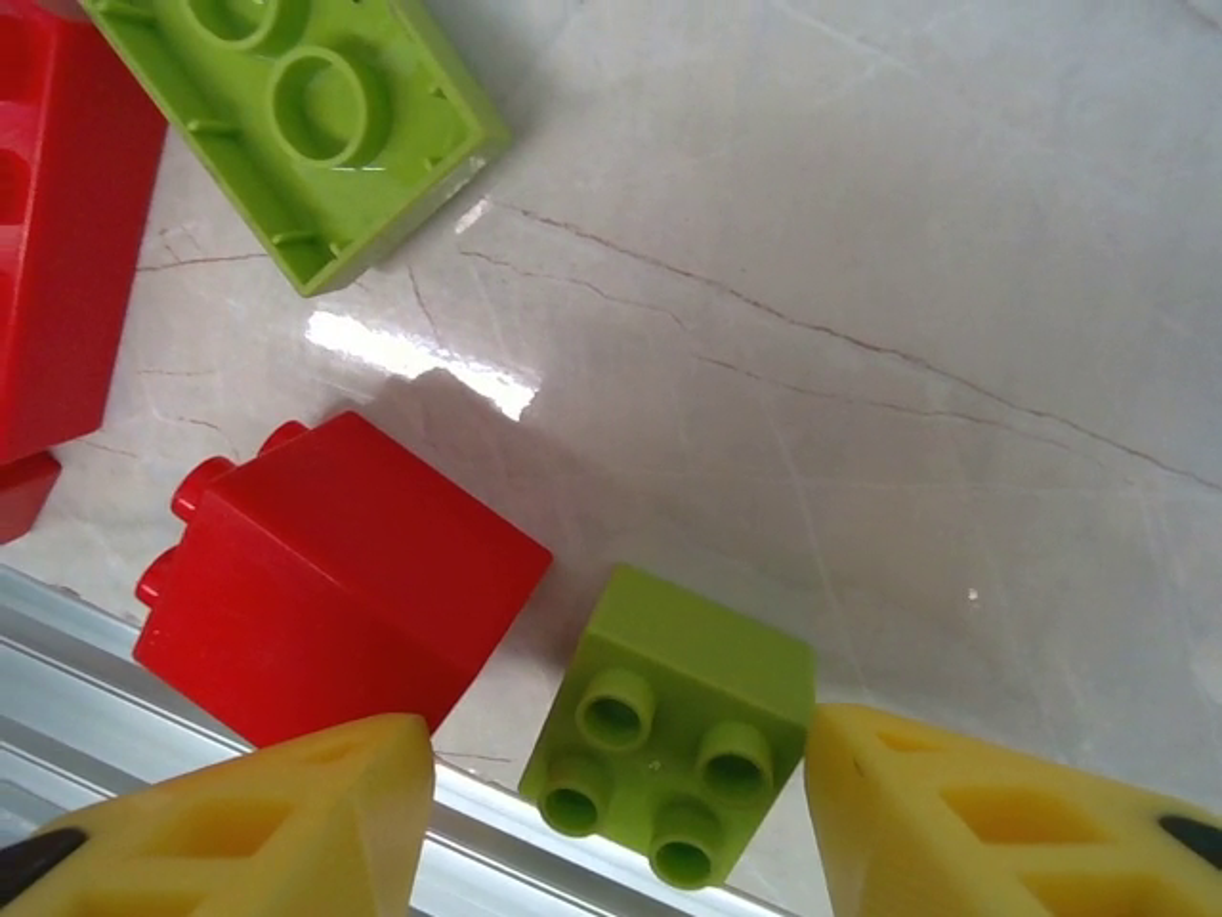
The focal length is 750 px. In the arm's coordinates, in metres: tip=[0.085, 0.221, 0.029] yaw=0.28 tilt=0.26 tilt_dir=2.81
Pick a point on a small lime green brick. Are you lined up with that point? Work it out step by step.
Small lime green brick: pixel (673, 726)
Going straight down, the gripper lands at: (616, 738)
Gap right in the picture ≈ 0.007 m
Gap up in the picture ≈ 0.001 m
Picture right, in the arm's axes = (cos(yaw), sin(yaw)) = (cos(0.28), sin(0.28)) = (0.961, 0.276)
Picture up, in the arm's axes = (-sin(yaw), cos(yaw)) = (-0.276, 0.961)
Move = gap right × picture right + gap up × picture up = 0.007 × (0.961, 0.276) + 0.001 × (-0.276, 0.961) = (0.006, 0.003) m
Target = tip + move = (0.085, 0.221) + (0.006, 0.003) = (0.091, 0.224) m
Distance to move = √(0.006² + 0.003²) = 0.007 m
Lined up (within 0.02 m)? 0.007 < 0.02, so yes
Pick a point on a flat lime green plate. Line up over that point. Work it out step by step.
Flat lime green plate: pixel (306, 115)
Going straight down, the gripper lands at: (616, 738)
Gap right in the picture ≈ -0.040 m
Gap up in the picture ≈ 0.075 m
Picture right, in the arm's axes = (cos(yaw), sin(yaw)) = (cos(0.28), sin(0.28)) = (0.961, 0.276)
Picture up, in the arm's axes = (-sin(yaw), cos(yaw)) = (-0.276, 0.961)
Move = gap right × picture right + gap up × picture up = -0.040 × (0.961, 0.276) + 0.075 × (-0.276, 0.961) = (-0.059, 0.061) m
Target = tip + move = (0.085, 0.221) + (-0.059, 0.061) = (0.026, 0.282) m
Distance to move = √((-0.059)² + 0.061²) = 0.085 m
Already lined up (within 0.02 m)? 0.085 ≥ 0.02, so no
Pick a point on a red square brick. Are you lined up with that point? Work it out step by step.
Red square brick: pixel (344, 593)
Going straight down, the gripper lands at: (616, 738)
Gap right in the picture ≈ -0.030 m
Gap up in the picture ≈ 0.022 m
Picture right, in the arm's axes = (cos(yaw), sin(yaw)) = (cos(0.28), sin(0.28)) = (0.961, 0.276)
Picture up, in the arm's axes = (-sin(yaw), cos(yaw)) = (-0.276, 0.961)
Move = gap right × picture right + gap up × picture up = -0.030 × (0.961, 0.276) + 0.022 × (-0.276, 0.961) = (-0.035, 0.013) m
Target = tip + move = (0.085, 0.221) + (-0.035, 0.013) = (0.050, 0.234) m
Distance to move = √((-0.035)² + 0.013²) = 0.037 m
Lined up (within 0.02 m)? 0.037 ≥ 0.02, so no
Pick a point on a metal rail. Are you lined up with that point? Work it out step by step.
Metal rail: pixel (77, 650)
Going straight down, the gripper lands at: (616, 738)
Gap right in the picture ≈ -0.115 m
Gap up in the picture ≈ -0.017 m (measured parallel to the ground, though from here the point appears above the landing spot)
Picture right, in the arm's axes = (cos(yaw), sin(yaw)) = (cos(0.28), sin(0.28)) = (0.961, 0.276)
Picture up, in the arm's axes = (-sin(yaw), cos(yaw)) = (-0.276, 0.961)
Move = gap right × picture right + gap up × picture up = -0.115 × (0.961, 0.276) + (-0.017) × (-0.276, 0.961) = (-0.106, -0.048) m
Target = tip + move = (0.085, 0.221) + (-0.106, -0.048) = (-0.021, 0.173) m
Distance to move = √((-0.106)² + (-0.048)²) = 0.116 m
Lined up (within 0.02 m)? 0.116 ≥ 0.02, so no
